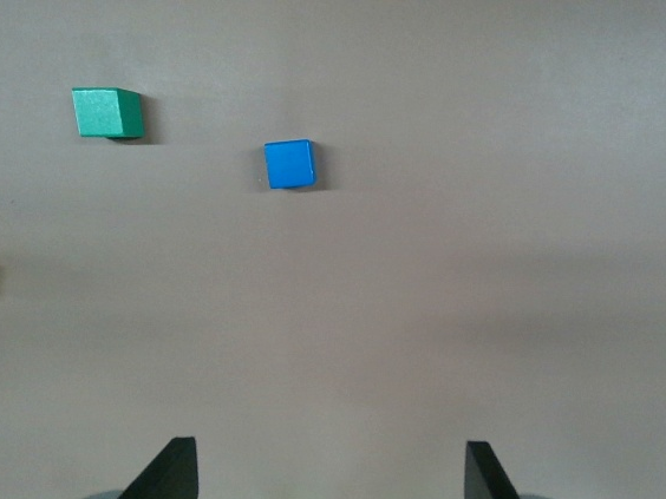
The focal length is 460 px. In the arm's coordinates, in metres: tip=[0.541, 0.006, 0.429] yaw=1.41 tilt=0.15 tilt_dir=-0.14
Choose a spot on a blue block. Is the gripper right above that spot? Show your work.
Blue block: at (291, 170)
Spot straight below the gripper: (353, 243)
Error right in the picture ≈ -0.068 m
Error up in the picture ≈ 0.092 m
Picture right, in the arm's axes = (cos(yaw), sin(yaw)) = (cos(1.41), sin(1.41)) = (0.160, 0.987)
Picture up, in the arm's axes = (-sin(yaw), cos(yaw)) = (-0.987, 0.160)
Move = error right * picture right + error up * picture up = -0.068 * (0.160, 0.987) + 0.092 * (-0.987, 0.160) = (-0.102, -0.052) m
Goal = tip + move = (0.541, 0.006) + (-0.102, -0.052) = (0.439, -0.046) m
Length of the move = sqrt((-0.102)^2 + (-0.052)^2) = 0.114 m
Lined up (within 0.02 m)? 0.114 >= 0.02, so no
